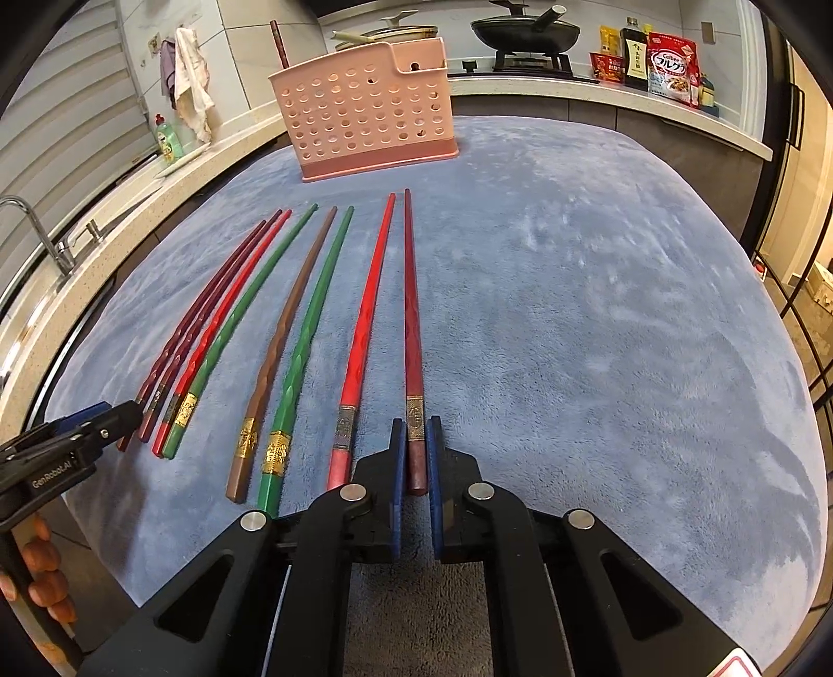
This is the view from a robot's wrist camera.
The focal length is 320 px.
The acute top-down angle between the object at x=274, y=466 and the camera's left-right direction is 81°.
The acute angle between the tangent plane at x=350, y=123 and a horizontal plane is 90°.
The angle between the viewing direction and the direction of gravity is 40°.
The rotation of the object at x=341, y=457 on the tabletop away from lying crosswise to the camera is 84°.
